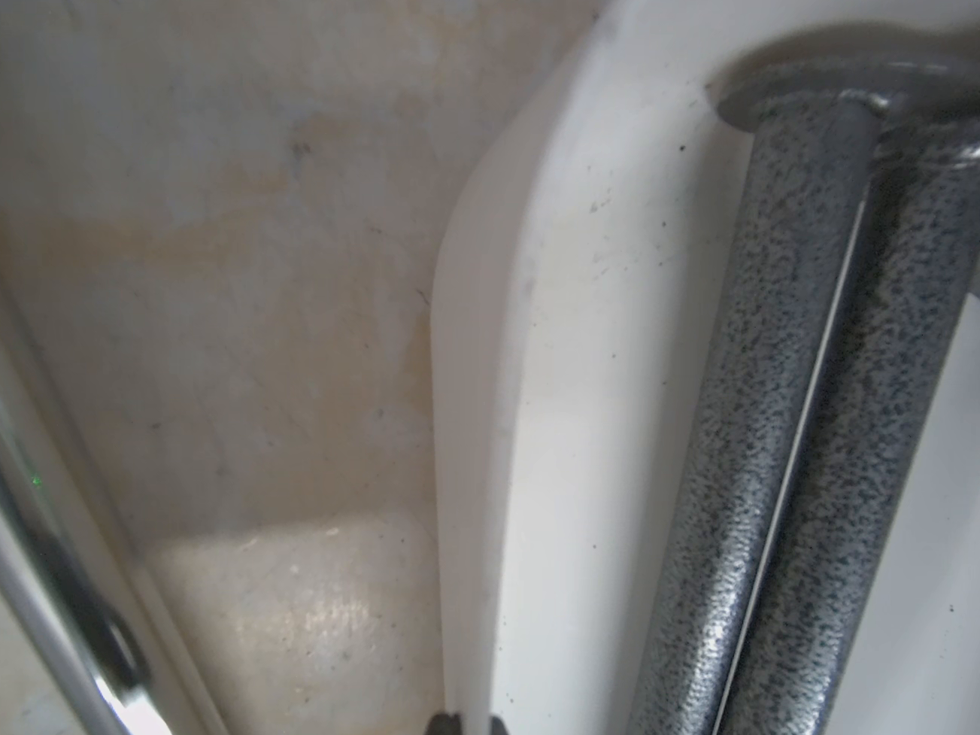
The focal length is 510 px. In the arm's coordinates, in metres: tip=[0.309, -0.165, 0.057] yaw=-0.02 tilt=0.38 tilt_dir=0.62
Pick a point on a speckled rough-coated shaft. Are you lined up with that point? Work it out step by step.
Speckled rough-coated shaft: at (817, 136)
Going straight down, the gripper lands at: (395, 592)
Offset right in the picture ≈ 0.066 m
Offset up in the picture ≈ 0.097 m
Picture right, in the arm's axes = (cos(yaw), sin(yaw)) = (cos(-0.02), sin(-0.02)) = (1.000, -0.020)
Picture up, in the arm's axes = (-sin(yaw), cos(yaw)) = (0.020, 1.000)
Move = offset right * picture right + offset up * picture up = 0.066 * (1.000, -0.020) + 0.097 * (0.020, 1.000) = (0.068, 0.096) m
Goal = tip + move = (0.309, -0.165) + (0.068, 0.096) = (0.377, -0.069) m
Length of the move = sqrt(0.068^2 + 0.096^2) = 0.118 m
Lined up (within 0.02 m)? 0.118 >= 0.02, so no
